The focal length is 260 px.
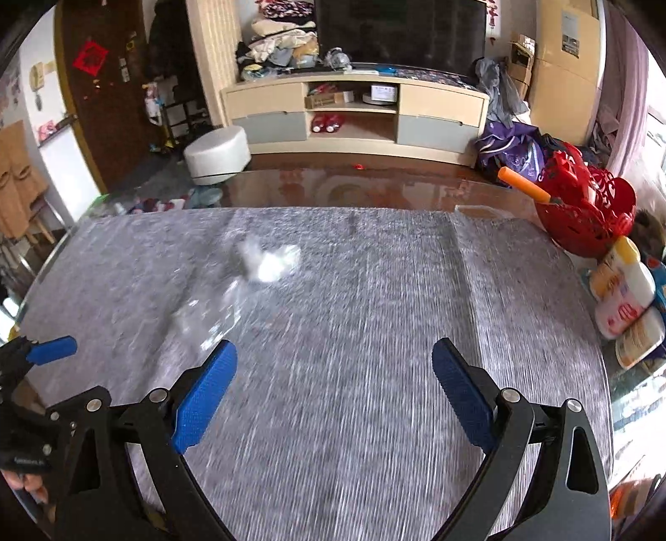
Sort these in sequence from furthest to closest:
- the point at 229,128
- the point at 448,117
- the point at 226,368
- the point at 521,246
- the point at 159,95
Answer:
1. the point at 159,95
2. the point at 229,128
3. the point at 448,117
4. the point at 521,246
5. the point at 226,368

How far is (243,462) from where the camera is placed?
153 millimetres

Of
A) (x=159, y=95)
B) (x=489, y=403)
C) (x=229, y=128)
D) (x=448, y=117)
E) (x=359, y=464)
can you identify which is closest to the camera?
(x=489, y=403)

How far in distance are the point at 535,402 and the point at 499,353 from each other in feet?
0.219

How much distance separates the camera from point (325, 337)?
8.98 inches

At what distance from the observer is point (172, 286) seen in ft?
0.900

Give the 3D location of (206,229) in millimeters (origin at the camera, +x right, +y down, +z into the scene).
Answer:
(-185, -61, 342)

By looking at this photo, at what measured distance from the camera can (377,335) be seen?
0.746ft

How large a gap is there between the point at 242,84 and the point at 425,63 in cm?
112.0

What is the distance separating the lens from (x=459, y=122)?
109.2 centimetres

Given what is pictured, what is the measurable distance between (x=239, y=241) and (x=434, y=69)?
1678 mm

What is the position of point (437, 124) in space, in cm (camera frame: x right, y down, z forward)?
(55.8, -78.1, 113.5)

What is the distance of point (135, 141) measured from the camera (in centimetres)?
156.1

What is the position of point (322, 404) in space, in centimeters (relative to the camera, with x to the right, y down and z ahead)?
(-0.8, 10.7, 18.8)

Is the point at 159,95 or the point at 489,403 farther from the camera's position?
the point at 159,95

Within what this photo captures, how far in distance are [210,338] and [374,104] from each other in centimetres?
143.8

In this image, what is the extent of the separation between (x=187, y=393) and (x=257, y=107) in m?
1.537

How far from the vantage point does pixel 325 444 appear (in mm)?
165

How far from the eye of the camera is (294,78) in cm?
108.8

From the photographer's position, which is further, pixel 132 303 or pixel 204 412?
pixel 132 303

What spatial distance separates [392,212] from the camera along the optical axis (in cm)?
34.3

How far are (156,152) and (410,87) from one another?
2138 mm

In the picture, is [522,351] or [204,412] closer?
[204,412]
